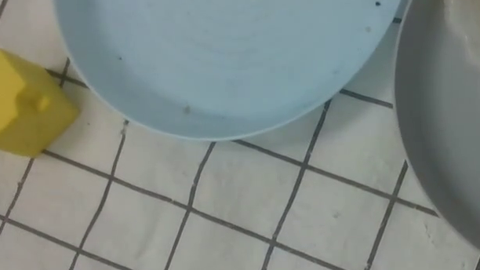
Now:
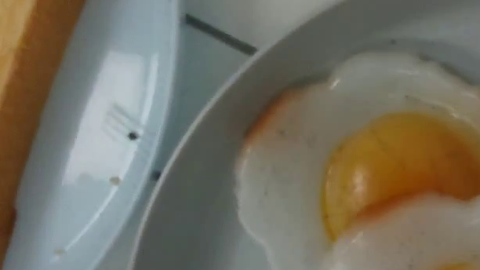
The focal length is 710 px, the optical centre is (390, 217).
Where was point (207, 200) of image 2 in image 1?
[429, 16]
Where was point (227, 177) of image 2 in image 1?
[439, 2]
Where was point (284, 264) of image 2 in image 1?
[474, 43]
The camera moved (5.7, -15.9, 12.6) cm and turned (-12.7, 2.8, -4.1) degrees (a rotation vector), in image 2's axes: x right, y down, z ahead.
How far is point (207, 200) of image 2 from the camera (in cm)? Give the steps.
Same point in image 1: (429, 16)
Lens distortion: small
With the camera's turn undone = (429, 16) rotated by (12.7, -2.8, 4.1) degrees = (418, -165)
Disparity in y = -165 − 200 = -365 px
Pixels from centre = -165 − 217 = -382 px
Depth = (focal length × move down − pixels from centre × move ahead) / disparity = (710 × (-15.9) − (-382) × 12.6) / (-365) = (-11289 − (-4813.2)) / (-365) = -6475.8 / (-365) = 17.7 cm
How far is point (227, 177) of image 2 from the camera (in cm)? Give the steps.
Same point in image 1: (439, 2)
Lens distortion: small
With the camera's turn undone = (439, 2) rotated by (12.7, -2.8, 4.1) degrees = (430, -181)
Disparity in y = -181 − 177 = -358 px
Pixels from centre = -181 − 217 = -398 px
Depth = (focal length × move down − pixels from centre × move ahead) / disparity = (710 × (-15.9) − (-398) × 12.6) / (-358) = (-11289 − (-5014.8)) / (-358) = -6274.2 / (-358) = 17.5 cm
